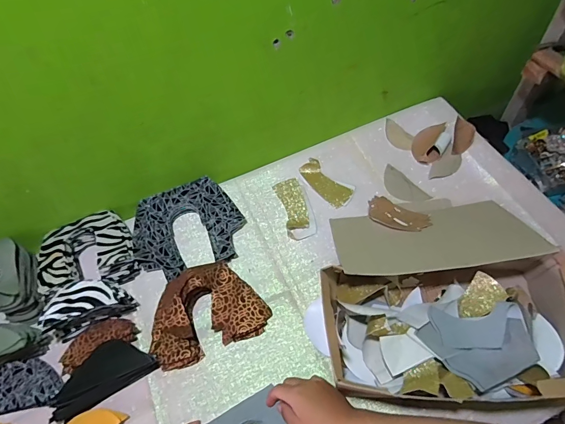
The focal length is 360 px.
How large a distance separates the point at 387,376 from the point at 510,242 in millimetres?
292

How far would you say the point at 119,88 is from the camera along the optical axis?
1.783 ft

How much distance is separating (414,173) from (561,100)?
64.1cm

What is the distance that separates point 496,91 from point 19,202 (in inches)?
42.44

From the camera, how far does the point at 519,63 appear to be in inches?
33.41

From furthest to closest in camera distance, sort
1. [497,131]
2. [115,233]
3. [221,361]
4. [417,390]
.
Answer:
[497,131] → [115,233] → [221,361] → [417,390]

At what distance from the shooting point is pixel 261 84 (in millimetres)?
625

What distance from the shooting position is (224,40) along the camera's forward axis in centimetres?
53.9

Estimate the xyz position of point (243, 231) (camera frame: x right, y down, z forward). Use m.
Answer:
(-0.075, 0.037, 0.705)

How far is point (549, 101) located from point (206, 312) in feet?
3.708

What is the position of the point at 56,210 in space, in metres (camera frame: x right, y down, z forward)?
(-0.410, -0.002, 0.673)

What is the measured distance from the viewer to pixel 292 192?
74.4cm

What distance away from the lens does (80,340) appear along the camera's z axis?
1.973ft

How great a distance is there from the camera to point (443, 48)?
2.426 feet

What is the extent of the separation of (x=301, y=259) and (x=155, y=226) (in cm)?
28.4

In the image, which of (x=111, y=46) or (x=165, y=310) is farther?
(x=165, y=310)

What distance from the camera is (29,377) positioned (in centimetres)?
57.4

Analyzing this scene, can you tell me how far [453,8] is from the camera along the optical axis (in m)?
0.672

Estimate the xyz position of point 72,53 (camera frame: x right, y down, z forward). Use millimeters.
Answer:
(-274, -207, 480)

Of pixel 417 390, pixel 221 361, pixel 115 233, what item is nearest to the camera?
pixel 417 390

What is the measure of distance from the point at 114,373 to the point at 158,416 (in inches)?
3.59

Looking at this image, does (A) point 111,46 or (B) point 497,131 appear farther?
(B) point 497,131

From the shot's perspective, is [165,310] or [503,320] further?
[165,310]
